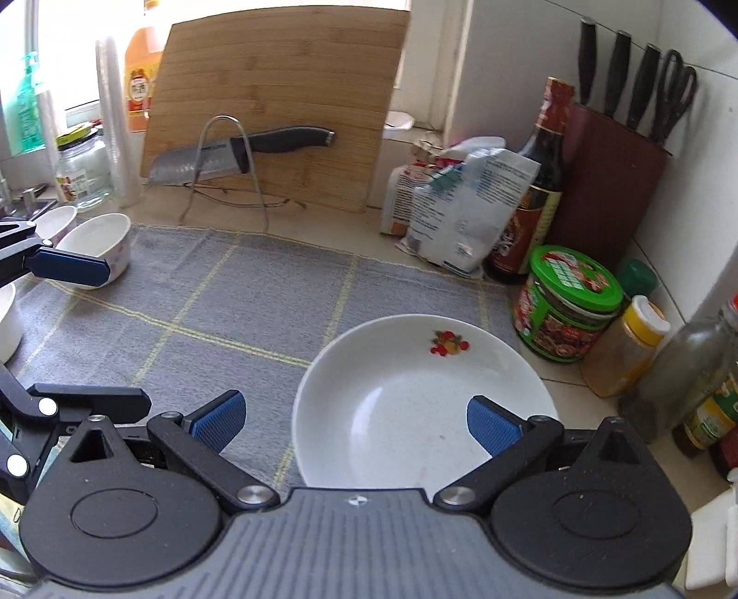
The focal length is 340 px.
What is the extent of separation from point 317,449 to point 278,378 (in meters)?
0.085

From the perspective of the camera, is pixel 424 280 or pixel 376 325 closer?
pixel 376 325

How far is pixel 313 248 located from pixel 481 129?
10.41 inches

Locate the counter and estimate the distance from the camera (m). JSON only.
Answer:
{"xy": [568, 392], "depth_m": 0.281}

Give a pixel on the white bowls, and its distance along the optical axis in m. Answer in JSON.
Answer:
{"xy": [97, 244], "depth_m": 0.349}

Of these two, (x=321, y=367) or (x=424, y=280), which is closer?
(x=321, y=367)

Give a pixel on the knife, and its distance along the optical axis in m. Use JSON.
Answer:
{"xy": [240, 150], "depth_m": 0.356}

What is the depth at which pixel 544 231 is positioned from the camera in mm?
331

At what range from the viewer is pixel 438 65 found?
0.402 metres

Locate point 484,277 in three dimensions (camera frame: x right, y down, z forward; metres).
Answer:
(0.153, -0.046, 0.391)

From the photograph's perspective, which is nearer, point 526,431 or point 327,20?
point 526,431

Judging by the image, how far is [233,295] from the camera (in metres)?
0.334

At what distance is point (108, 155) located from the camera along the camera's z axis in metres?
0.400

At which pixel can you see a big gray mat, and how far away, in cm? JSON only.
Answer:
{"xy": [240, 314], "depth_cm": 31.7}

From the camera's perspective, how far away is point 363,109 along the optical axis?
0.322 meters

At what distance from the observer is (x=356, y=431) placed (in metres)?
0.228

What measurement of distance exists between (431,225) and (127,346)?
341mm

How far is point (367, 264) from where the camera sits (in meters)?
0.385

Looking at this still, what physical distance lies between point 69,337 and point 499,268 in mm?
489

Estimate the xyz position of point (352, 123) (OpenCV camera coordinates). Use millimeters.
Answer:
(-4, -207, 330)

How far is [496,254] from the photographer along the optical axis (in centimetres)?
36.9
